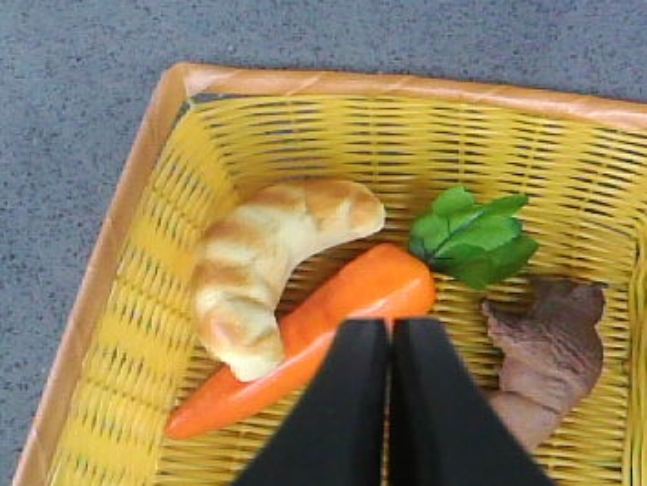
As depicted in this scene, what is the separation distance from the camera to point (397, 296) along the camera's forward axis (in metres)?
0.42

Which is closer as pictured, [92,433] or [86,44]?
[92,433]

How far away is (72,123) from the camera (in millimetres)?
526

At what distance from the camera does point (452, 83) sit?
0.43m

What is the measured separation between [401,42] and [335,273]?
0.518 feet

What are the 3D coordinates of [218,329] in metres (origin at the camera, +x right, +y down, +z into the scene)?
(-0.045, 0.037, 0.400)

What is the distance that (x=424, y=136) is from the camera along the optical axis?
1.490 ft

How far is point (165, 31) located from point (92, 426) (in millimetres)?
252

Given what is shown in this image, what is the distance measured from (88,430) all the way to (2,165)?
0.19 meters

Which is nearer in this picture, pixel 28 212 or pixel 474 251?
pixel 474 251

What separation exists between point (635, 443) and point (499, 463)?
366 millimetres

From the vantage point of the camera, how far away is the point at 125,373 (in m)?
0.42

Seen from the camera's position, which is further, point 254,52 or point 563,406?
point 254,52

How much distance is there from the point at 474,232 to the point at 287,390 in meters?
0.12

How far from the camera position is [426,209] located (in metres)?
0.47

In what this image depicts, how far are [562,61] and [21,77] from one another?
1.048 ft

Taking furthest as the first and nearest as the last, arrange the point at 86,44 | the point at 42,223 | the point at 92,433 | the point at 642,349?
the point at 86,44
the point at 42,223
the point at 642,349
the point at 92,433

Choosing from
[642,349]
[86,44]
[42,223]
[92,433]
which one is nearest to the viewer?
[92,433]

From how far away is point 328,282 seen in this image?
0.43 metres

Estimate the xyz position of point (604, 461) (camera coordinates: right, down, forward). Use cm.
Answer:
(12.9, 10.0, 41.9)

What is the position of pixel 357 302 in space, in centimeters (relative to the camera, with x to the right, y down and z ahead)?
(1.6, 2.8, 42.4)

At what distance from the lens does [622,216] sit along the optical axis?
1.492 ft

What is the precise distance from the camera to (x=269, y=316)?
405 millimetres
